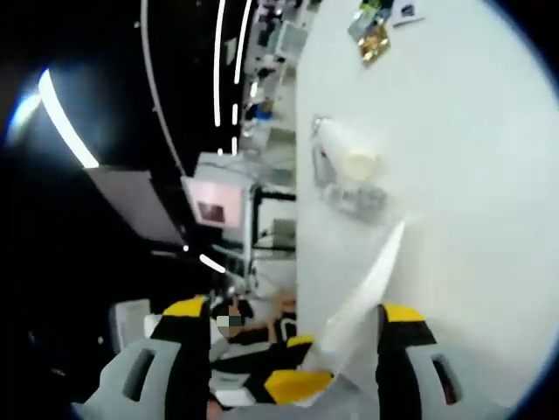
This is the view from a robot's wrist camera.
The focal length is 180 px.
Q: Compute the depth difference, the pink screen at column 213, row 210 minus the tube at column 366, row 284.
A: From the camera, the pink screen at column 213, row 210 is more distant than the tube at column 366, row 284 by 610 mm.
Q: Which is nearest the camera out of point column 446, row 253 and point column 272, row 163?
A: Of point column 272, row 163 and point column 446, row 253, the one nearer the lens is point column 446, row 253.
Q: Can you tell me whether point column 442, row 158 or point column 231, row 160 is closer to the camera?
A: Of point column 231, row 160 and point column 442, row 158, the one nearer the lens is point column 442, row 158.
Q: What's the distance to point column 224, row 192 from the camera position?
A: Judging by eye, point column 224, row 192 is 615 mm from the camera.
